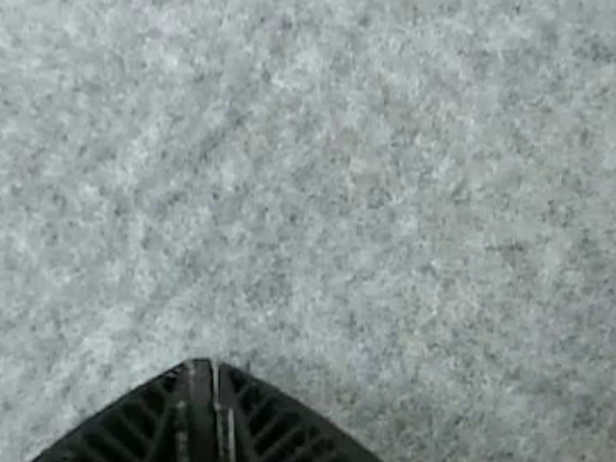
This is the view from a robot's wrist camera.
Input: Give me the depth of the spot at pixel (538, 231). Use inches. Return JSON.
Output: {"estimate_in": 5.5}
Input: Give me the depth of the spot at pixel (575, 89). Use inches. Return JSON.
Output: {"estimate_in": 5.7}
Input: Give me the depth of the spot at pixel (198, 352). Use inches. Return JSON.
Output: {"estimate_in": 5.0}
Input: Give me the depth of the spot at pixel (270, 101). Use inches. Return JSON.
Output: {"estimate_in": 5.3}
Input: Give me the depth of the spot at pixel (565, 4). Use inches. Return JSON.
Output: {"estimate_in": 5.7}
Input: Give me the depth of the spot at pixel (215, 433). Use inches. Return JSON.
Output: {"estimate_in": 4.5}
